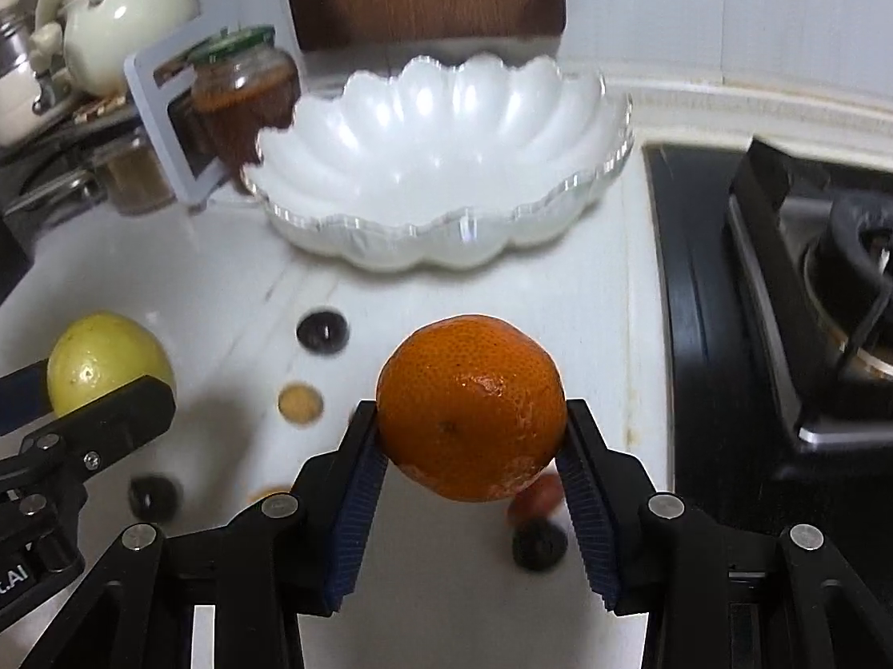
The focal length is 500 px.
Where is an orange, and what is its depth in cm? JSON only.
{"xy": [470, 402], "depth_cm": 9.7}
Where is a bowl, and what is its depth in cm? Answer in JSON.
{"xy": [434, 164], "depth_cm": 40.4}
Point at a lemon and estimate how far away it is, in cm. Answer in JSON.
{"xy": [102, 352], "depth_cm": 11.7}
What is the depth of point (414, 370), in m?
0.105
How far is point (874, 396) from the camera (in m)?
0.155
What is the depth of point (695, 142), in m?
0.407
